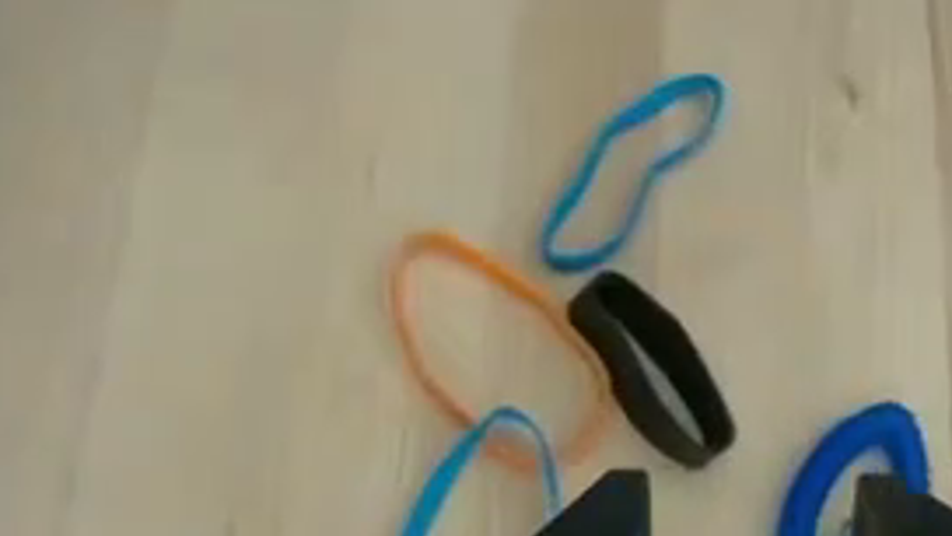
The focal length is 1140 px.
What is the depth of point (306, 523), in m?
0.277
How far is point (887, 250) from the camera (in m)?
0.350
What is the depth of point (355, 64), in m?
0.318
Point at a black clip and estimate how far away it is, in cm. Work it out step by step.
Location: (652, 369)
Edge pixels: (599, 278), (708, 461)
Size in pixels = √((708 - 599)² + (461 - 278)²) = 213 px
True size ≈ 5.7 cm
Depth = focal length × true size / size in pixels = 1140 × 5.7 / 213 = 30.5 cm
